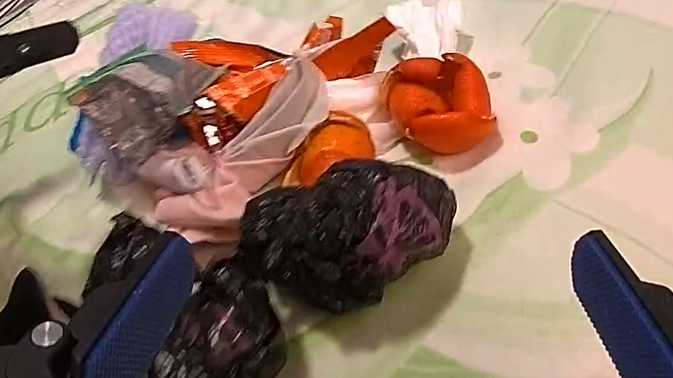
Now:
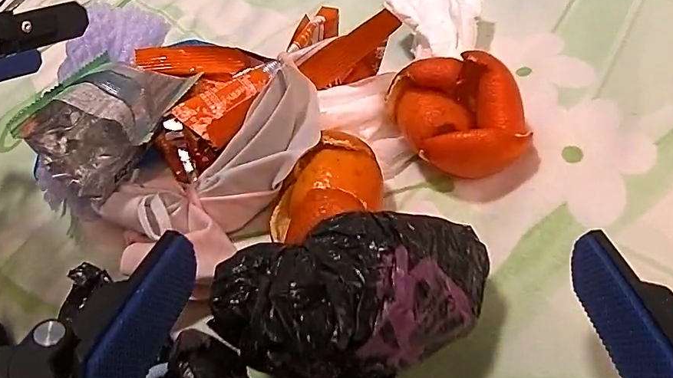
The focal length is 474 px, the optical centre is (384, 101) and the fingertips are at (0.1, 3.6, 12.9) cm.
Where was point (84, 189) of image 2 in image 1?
[127, 152]
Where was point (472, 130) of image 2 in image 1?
[447, 113]
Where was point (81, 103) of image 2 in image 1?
[133, 78]
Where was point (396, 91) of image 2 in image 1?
[388, 83]
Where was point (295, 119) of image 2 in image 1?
[308, 100]
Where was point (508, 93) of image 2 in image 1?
[477, 85]
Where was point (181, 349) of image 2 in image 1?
[216, 262]
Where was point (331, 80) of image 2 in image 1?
[336, 75]
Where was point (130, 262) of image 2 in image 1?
[164, 211]
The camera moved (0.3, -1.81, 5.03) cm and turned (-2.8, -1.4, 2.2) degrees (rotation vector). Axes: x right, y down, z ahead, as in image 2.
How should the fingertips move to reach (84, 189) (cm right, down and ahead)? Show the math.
In image 1: (127, 152)
Lens distortion: too large to triangulate
Depth ≈ 17.3 cm
Right of the camera ≈ -13.0 cm
Down from the camera ≈ 3.9 cm
From the fingertips = (right, down, depth) − fingertips = (-13.0, 3.9, 17.3) − (0.1, 3.6, 12.9) = (-13.1, 0.3, 4.4) cm
Between the fingers? no
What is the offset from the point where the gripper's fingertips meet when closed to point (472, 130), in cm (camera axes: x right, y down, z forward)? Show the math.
In image 1: (447, 113)
Lens distortion: small
With the camera's turn undone = (447, 113) rotated by (2.8, 1.4, -2.2) degrees = (459, 87)
Parallax in y = 87 − 130 = -43 px
Pixels from centre = 87 − 101 = -14 px
Depth = (focal length × move down − pixels from centre × move ahead) / parallax = (474 × (-1.81) − (-14) × 5.03) / (-43) = (-857.94 − (-70.42)) / (-43) = -787.52 / (-43) = 18.3 cm
Right of the camera = (x − centre x) × depth / focal length = (472 − 384) × 18.3 / 474 = 3.4 cm
Down from the camera = (y − centre y) × depth / focal length = (130 − 101) × 18.3 / 474 = 1.1 cm
From the fingertips = (right, down, depth) − fingertips = (3.4, 1.1, 18.3) − (0.1, 3.6, 12.9) = (3.3, -2.5, 5.4) cm
Between the fingers? no
